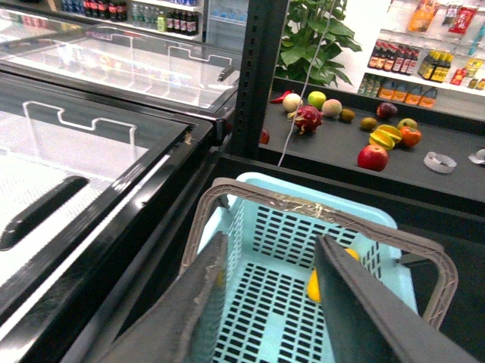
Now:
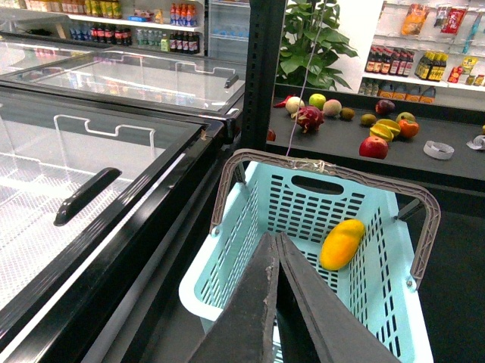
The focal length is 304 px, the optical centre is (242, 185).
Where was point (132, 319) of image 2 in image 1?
out of view
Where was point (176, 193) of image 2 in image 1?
[150, 209]
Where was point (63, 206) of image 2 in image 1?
[12, 224]
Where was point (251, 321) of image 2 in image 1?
on the gripper
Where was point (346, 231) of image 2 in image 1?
hidden
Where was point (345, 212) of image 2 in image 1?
[340, 240]
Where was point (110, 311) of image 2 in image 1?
[56, 360]
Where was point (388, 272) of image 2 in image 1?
hidden
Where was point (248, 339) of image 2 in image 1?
on the gripper
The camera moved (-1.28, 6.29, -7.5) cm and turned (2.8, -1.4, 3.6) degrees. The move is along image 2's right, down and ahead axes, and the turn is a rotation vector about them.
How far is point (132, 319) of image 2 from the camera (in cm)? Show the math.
Match in image 1: out of view, so can't triangulate
Depth by eye ~ 45.5 cm
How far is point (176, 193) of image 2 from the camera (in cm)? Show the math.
Match in image 1: (150, 209)
Lens distortion: small
Corrected for the turn = (150, 209) rotated by (-2.8, 1.4, -3.6) degrees = (160, 229)
Parallax in y = 229 - 193 = 36 px
Pixels from centre = 229 - 185 = 44 px
Depth = (focal length * move down - pixels from centre * move ahead) / parallax = (304 * 6.29 - 44 * (-7.5)) / 36 = (1912.16 - (-330)) / 36 = 2242.16 / 36 = 62.3 cm
